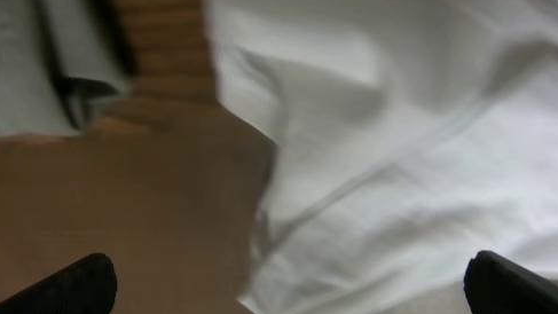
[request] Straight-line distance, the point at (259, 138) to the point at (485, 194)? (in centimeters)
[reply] Approx. 12.4cm
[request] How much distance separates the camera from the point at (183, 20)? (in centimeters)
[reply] Approx. 18.4cm
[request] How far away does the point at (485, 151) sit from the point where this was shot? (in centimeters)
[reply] Approx. 18.4cm
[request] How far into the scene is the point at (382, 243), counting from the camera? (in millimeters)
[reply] Approx. 220mm
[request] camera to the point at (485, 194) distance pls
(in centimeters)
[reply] Approx. 19.4cm
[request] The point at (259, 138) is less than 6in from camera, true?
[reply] No
